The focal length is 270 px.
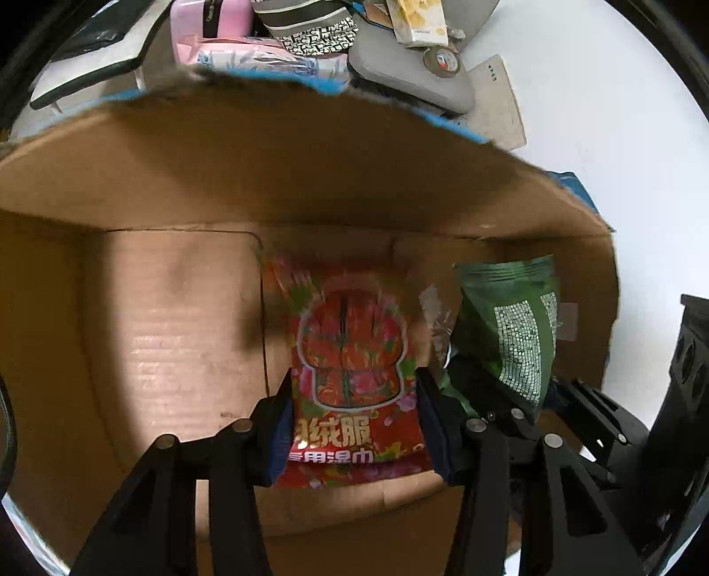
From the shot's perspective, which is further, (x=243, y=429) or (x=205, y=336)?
(x=205, y=336)

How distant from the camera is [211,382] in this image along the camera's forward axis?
138 mm

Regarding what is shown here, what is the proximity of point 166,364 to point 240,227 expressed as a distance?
9.1 cm

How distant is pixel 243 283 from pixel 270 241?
1.11 inches

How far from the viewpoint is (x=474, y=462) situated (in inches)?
2.42

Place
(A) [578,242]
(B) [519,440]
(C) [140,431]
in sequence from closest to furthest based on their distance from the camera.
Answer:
(B) [519,440], (C) [140,431], (A) [578,242]

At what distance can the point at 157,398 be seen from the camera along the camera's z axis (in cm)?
12.4

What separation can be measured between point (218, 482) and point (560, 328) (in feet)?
0.773

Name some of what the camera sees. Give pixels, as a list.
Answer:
- open cardboard box [283,173]
- red floral wipes pack [349,354]
- green pack [518,336]

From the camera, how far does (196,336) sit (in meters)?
0.133

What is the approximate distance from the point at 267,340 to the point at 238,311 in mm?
24

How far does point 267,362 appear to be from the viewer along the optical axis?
15.2 centimetres

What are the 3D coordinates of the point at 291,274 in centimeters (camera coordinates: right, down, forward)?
(-3.5, -1.4, 14.5)

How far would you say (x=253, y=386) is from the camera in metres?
0.149

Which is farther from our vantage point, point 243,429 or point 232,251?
point 232,251

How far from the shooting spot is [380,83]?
535 millimetres

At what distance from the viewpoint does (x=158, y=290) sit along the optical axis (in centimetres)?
12.2

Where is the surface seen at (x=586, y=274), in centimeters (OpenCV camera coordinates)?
(17.5, -1.9, 14.9)
